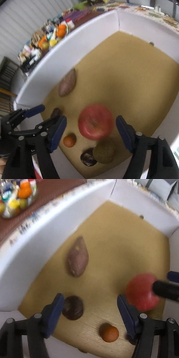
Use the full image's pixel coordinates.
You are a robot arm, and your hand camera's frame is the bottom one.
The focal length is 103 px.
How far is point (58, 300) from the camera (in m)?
0.10
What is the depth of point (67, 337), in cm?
15.0
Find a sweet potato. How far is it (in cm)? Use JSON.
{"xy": [77, 257], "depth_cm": 17.3}
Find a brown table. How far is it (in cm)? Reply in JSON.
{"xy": [58, 187], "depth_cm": 46.7}
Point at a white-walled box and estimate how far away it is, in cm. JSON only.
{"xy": [66, 213], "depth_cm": 15.5}
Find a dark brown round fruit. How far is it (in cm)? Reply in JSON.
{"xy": [73, 308], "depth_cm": 15.6}
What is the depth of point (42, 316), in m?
0.07
